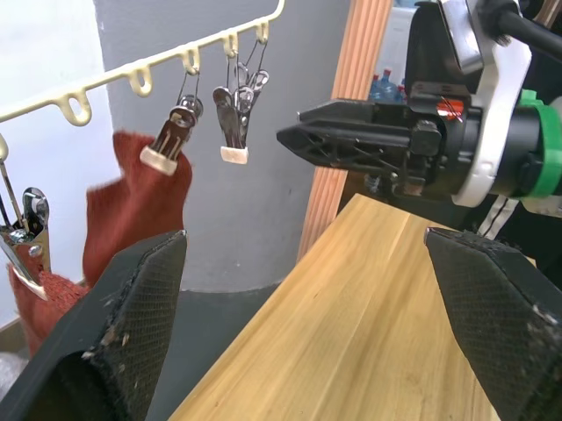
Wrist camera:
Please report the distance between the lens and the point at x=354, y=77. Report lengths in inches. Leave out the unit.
16.3
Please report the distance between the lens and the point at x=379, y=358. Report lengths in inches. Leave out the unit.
13.0
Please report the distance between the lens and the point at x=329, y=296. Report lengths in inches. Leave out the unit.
15.3
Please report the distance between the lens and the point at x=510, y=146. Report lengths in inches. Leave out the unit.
6.0
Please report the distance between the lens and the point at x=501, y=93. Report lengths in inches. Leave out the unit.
5.7
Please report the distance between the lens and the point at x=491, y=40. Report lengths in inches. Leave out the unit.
5.3
